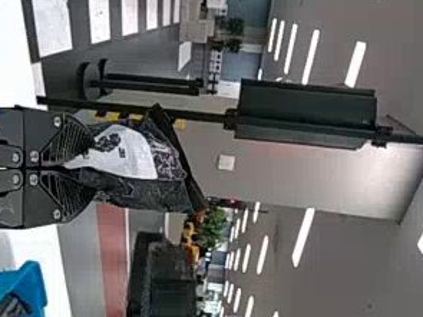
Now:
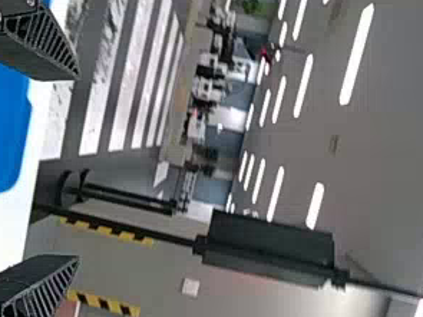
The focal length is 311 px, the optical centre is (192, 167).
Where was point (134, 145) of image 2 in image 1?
[149, 25]
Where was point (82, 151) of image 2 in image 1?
[94, 38]
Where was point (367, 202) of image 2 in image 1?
[418, 54]
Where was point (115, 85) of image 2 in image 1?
out of view
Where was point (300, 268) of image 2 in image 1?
[338, 131]
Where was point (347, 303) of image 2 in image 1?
[387, 161]
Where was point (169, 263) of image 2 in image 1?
[203, 142]
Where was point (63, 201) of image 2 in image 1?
[88, 95]
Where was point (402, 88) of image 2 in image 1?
out of view
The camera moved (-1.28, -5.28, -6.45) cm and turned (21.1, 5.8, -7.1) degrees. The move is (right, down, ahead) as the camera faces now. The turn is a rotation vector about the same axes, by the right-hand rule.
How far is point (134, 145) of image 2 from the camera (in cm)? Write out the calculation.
Same point in image 1: (149, 25)
Lens distortion: small
With the camera's turn undone = (149, 25) rotated by (-21.1, -5.8, 7.1) degrees = (131, 141)
Shift in y = 141 - 145 = -4 px, too small to triangulate
Depth by eye ≈ 437.5 cm
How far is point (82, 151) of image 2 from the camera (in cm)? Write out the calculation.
Same point in image 1: (94, 38)
Lens distortion: small
With the camera's turn undone = (94, 38) rotated by (-21.1, -5.8, 7.1) degrees = (77, 145)
Shift in y = 145 - 151 = -6 px, too small to triangulate
Depth by eye ≈ 268.5 cm
